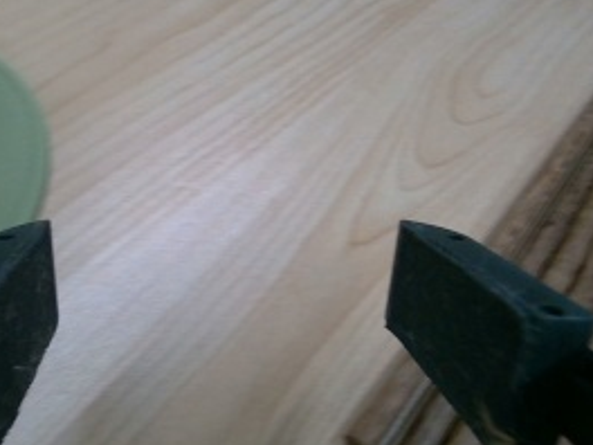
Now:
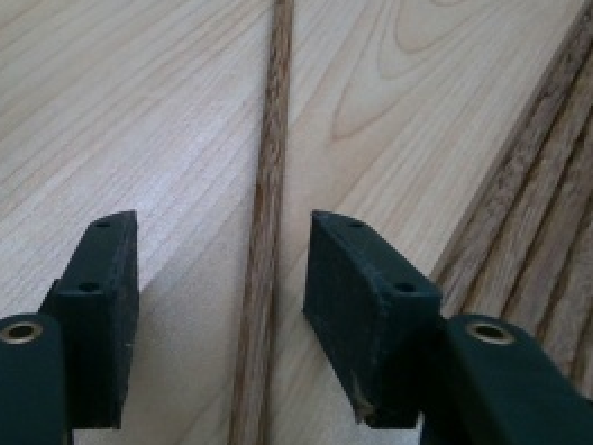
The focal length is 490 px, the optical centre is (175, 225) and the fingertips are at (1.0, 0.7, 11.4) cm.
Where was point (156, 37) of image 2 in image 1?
[198, 129]
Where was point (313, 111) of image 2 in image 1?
[335, 215]
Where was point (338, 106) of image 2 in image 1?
[358, 213]
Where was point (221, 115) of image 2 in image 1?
[251, 212]
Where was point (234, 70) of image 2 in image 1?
[267, 169]
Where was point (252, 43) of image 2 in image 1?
[285, 144]
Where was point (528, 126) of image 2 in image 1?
[531, 252]
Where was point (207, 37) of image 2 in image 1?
[245, 134]
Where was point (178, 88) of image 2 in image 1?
[214, 182]
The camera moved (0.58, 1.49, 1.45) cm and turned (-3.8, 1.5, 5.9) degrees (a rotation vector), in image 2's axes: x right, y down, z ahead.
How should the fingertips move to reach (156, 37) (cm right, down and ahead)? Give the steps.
Match in image 1: (198, 129)
Lens distortion: small
With the camera's turn undone = (198, 129) rotated by (3.8, -1.5, -5.9) degrees = (174, 94)
Parallax in y = 94 − 37 = 57 px
Pixels from centre = 94 − 225 = -131 px
Depth = (focal length × move down − pixels from centre × move ahead) / parallax = (490 × 1.49 − (-131) × 1.45) / 57 = (730.1 − (-189.95)) / 57 = 920.05 / 57 = 16.1 cm
Right of the camera = (x − centre x) × depth / focal length = (156 − 175) × 16.1 / 490 = -0.6 cm
Down from the camera = (y − centre y) × depth / focal length = (37 − 225) × 16.1 / 490 = -6.2 cm
Offset = (right, down, depth) − fingertips = (-0.6, -6.2, 16.1) − (1.0, 0.7, 11.4) = (-1.6, -6.9, 4.7) cm
Between the fingers? no
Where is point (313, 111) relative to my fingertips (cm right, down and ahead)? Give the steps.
Match in image 1: (335, 215)
Lens distortion: small
With the camera's turn undone = (335, 215) rotated by (3.8, -1.5, -5.9) degrees = (318, 167)
Parallax in y = 167 − 111 = 56 px
Pixels from centre = 167 − 225 = -58 px
Depth = (focal length × move down − pixels from centre × move ahead) / parallax = (490 × 1.49 − (-58) × 1.45) / 56 = (730.1 − (-84.1)) / 56 = 814.2 / 56 = 14.5 cm
Right of the camera = (x − centre x) × depth / focal length = (313 − 175) × 14.5 / 490 = 4.1 cm
Down from the camera = (y − centre y) × depth / focal length = (111 − 225) × 14.5 / 490 = -3.4 cm
Offset = (right, down, depth) − fingertips = (4.1, -3.4, 14.5) − (1.0, 0.7, 11.4) = (3.1, -4.1, 3.1) cm
Between the fingers? no
